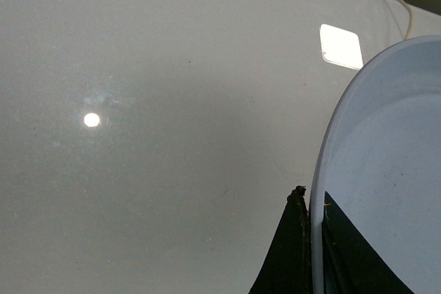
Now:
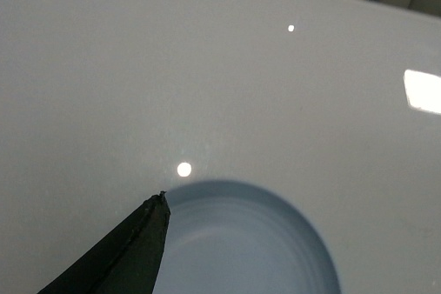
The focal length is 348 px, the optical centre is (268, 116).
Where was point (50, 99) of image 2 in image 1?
out of view
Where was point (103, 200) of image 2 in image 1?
out of view
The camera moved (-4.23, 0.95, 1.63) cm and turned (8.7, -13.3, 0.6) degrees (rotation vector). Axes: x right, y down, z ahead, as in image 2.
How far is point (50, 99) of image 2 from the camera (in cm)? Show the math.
In image 1: out of view, so can't triangulate
Depth by eye: about 36.8 cm
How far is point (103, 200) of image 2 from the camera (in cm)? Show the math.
In image 1: out of view, so can't triangulate
Depth by eye: about 31.3 cm
